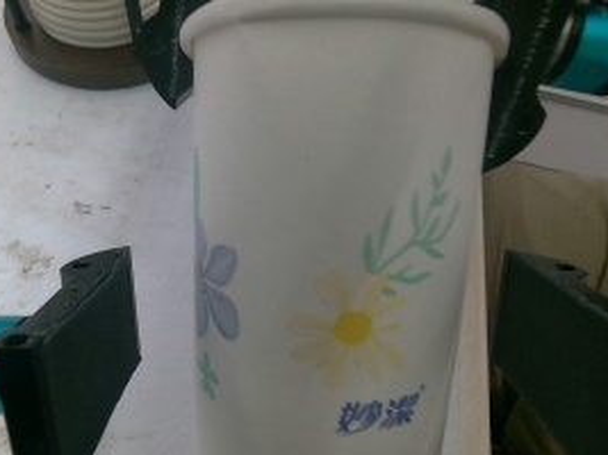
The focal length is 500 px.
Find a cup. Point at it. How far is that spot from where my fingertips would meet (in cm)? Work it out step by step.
Where the fingertips would meet: at (313, 305), depth ≈ 11.4 cm
Cup: at (342, 85), depth ≈ 5.9 cm
Forward = object depth - fingertip depth = 5.9 - 11.4 = -5.5 cm
Right of the fingertips ≈ -0.1 cm
Down from the fingertips ≈ -3.0 cm
Total distance = √(forward² + right² + down²) = √((-5.5)² + (-0.1)² + (-3.0)²) = 6.3 cm
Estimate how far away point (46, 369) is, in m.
0.069
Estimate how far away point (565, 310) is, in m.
0.082
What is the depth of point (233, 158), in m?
0.068
